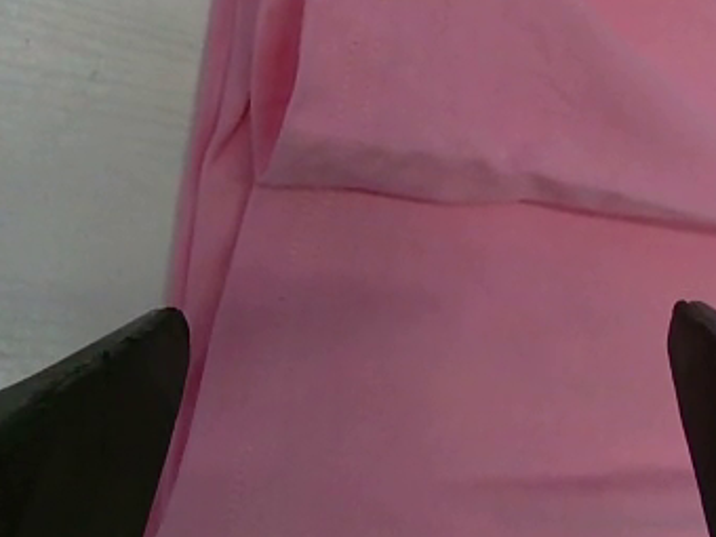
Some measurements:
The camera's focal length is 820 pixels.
Q1. depth of the spot at pixel column 264, row 64
(Unit: cm) Tell me briefly.
A1. Looks like 20.0 centimetres.

Q2. Report the point-to-point distance between the spot at pixel column 295, row 26 and the spot at pixel column 641, row 405. (Unit: cm) Tell me briefly.
A2. Around 15.9 centimetres.

Q3. What's the depth of the spot at pixel column 327, row 15 in this frame (cm)? Tell me briefly.
A3. Close to 18.9 centimetres.

